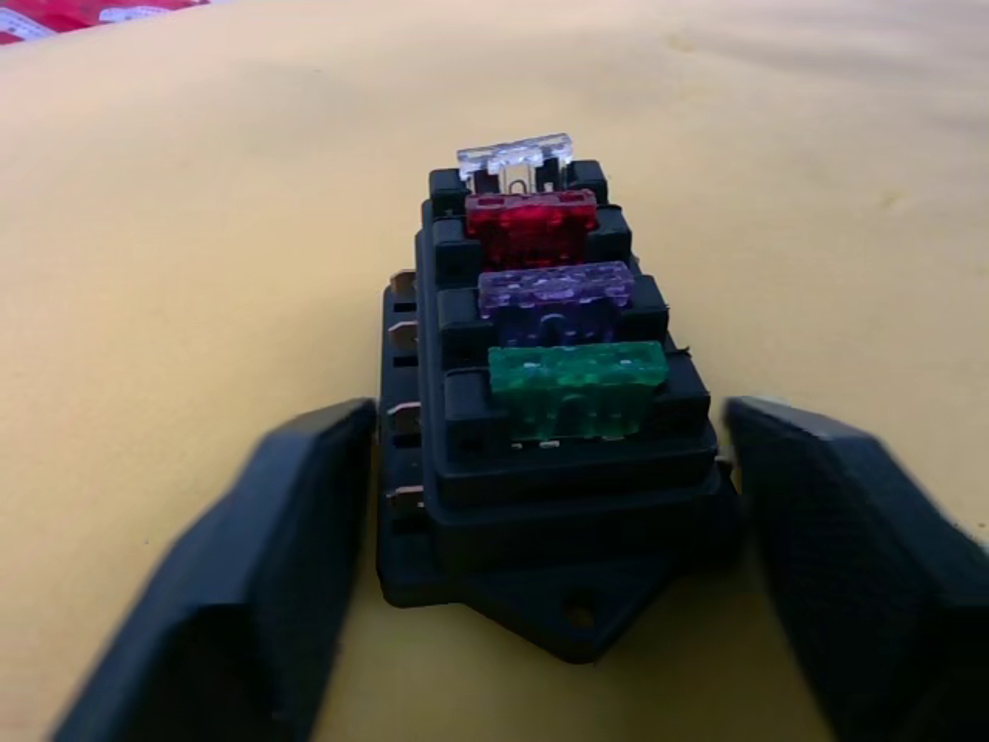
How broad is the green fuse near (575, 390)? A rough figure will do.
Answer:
approximately 1 centimetre
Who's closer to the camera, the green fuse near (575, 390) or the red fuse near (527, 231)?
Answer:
the green fuse
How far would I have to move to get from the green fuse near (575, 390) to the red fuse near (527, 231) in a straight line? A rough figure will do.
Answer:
approximately 4 centimetres
